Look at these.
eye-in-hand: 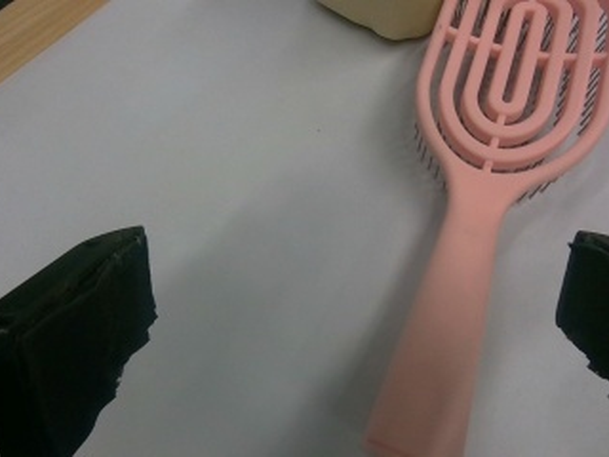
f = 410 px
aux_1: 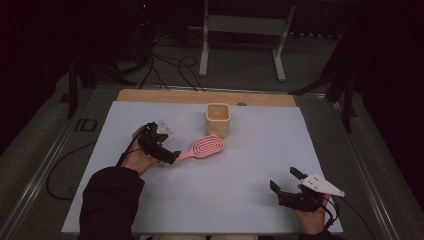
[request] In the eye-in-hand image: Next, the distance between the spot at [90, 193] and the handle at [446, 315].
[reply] 7.0 inches
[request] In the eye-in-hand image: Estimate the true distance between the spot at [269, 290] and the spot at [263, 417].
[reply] 1.9 inches
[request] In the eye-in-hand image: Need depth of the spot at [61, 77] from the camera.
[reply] 9.6 inches
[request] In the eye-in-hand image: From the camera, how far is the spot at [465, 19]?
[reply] 6.7 inches
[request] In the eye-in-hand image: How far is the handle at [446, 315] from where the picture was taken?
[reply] 5.2 inches
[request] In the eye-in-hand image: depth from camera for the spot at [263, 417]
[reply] 6.2 inches
